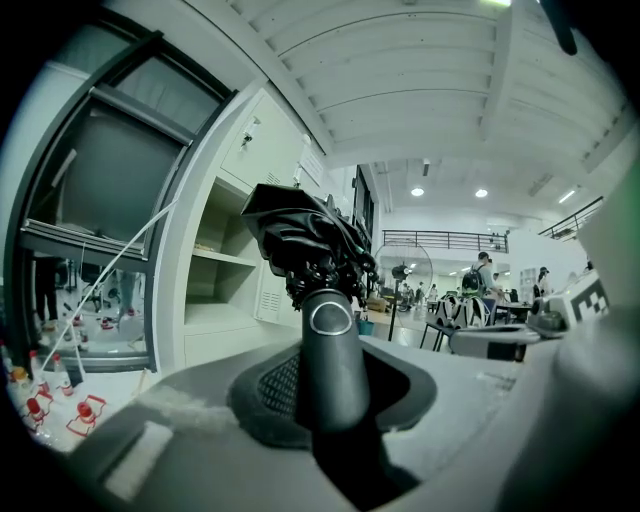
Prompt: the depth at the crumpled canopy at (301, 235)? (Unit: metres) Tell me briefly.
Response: Depth: 0.104 m.

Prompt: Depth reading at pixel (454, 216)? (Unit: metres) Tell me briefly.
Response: Roughly 4.174 m from the viewpoint.

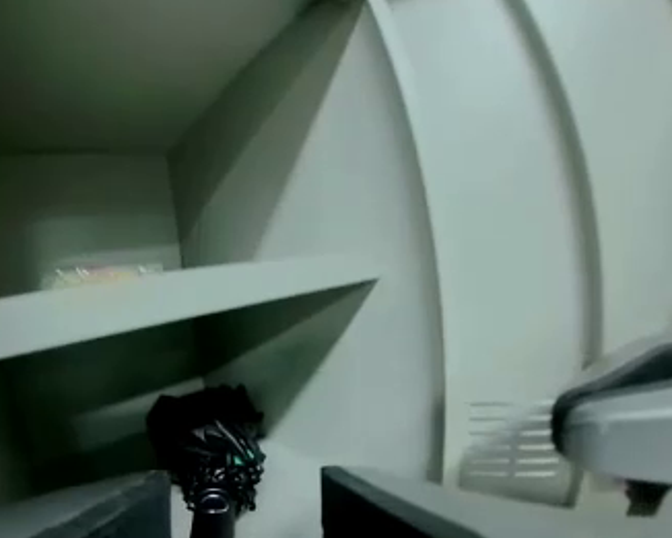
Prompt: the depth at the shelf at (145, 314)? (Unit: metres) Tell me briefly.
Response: Depth: 0.102 m.

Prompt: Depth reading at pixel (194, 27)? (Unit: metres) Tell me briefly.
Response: Roughly 0.212 m from the viewpoint.

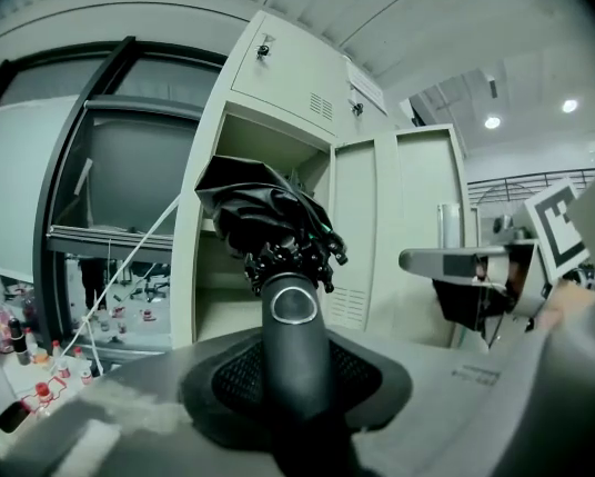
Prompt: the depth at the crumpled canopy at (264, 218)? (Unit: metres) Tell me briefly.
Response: Depth: 0.103 m.

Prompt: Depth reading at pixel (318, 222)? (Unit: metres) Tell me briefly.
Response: Roughly 0.115 m from the viewpoint.

